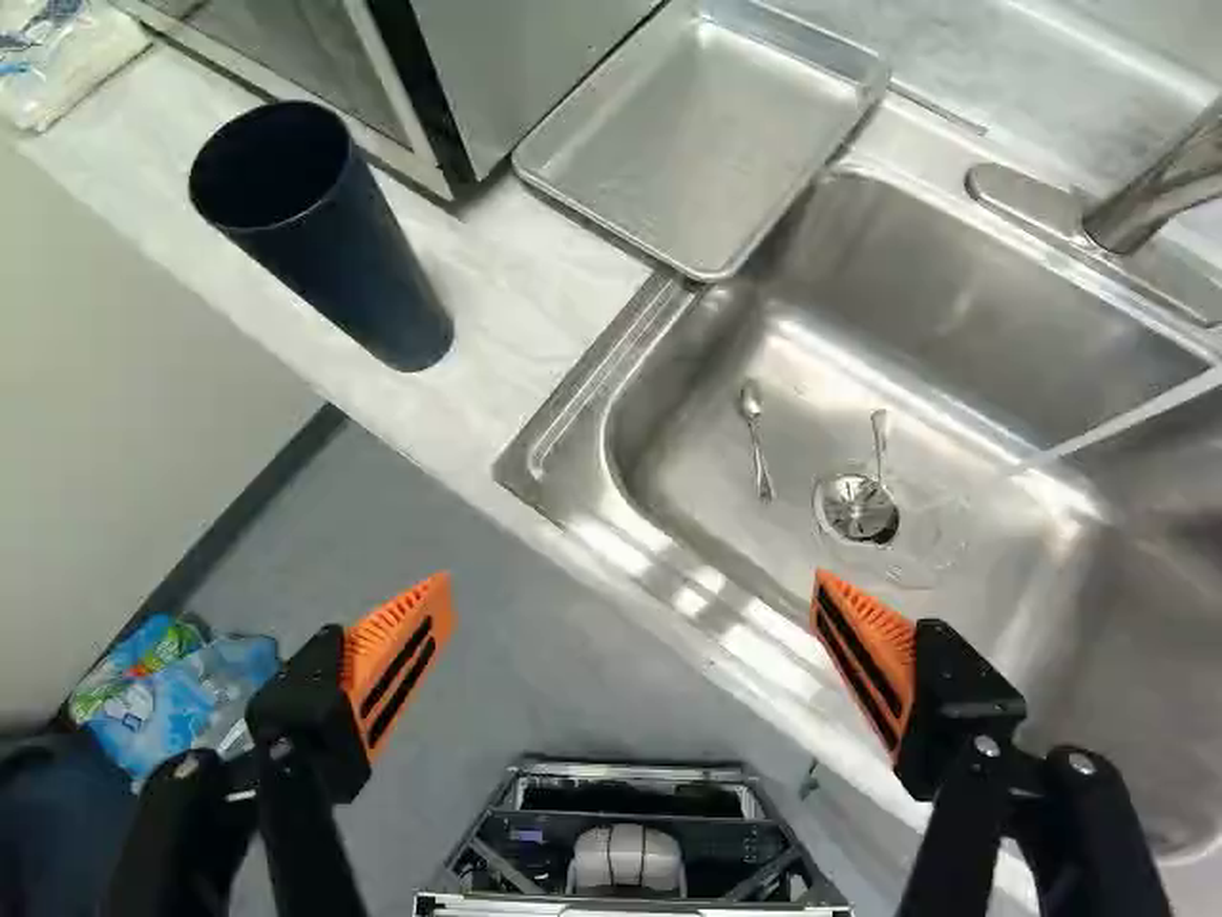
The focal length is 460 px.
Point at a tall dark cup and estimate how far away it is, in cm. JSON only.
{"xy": [342, 251], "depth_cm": 25.2}
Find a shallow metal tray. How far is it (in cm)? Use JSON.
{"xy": [695, 138], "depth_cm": 44.2}
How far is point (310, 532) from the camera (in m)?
1.240
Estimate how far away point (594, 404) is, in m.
0.382
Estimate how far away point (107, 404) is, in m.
0.825
